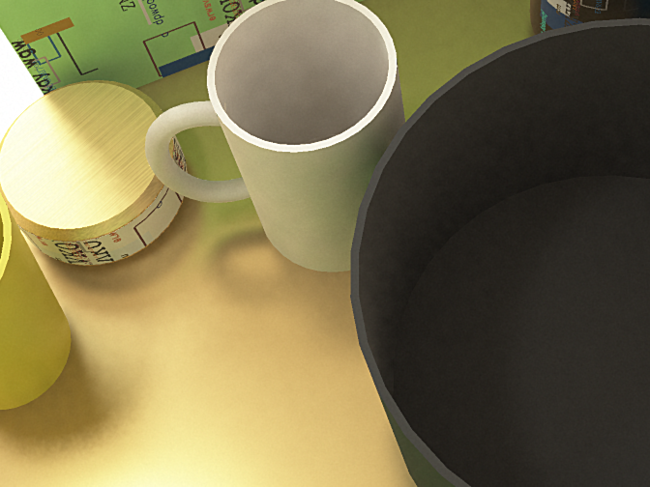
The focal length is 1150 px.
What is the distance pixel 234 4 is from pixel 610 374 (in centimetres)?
24.8

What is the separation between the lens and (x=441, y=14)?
0.580 meters

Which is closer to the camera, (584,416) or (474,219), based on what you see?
(584,416)

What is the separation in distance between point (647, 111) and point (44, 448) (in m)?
0.297

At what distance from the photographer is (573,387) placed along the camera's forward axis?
1.589 ft

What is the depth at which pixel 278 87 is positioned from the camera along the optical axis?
1.663ft

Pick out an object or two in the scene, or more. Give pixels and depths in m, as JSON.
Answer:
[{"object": "can", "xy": [86, 173], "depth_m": 0.526}, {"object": "mug", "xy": [295, 100], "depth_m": 0.521}]

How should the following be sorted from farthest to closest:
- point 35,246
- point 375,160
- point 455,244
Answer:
point 35,246 > point 455,244 > point 375,160

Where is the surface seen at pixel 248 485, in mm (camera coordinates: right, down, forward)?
(-33, 103, 489)

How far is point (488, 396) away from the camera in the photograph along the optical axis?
0.488 meters

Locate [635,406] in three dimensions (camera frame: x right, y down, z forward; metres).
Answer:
(0.129, 0.068, 0.477)

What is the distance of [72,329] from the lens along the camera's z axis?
0.532 metres

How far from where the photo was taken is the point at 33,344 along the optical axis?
1.578 ft

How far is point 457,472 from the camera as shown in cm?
47.6

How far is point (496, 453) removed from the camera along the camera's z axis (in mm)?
477

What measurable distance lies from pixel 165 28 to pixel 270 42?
9.5cm

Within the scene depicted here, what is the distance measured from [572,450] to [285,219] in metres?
0.153
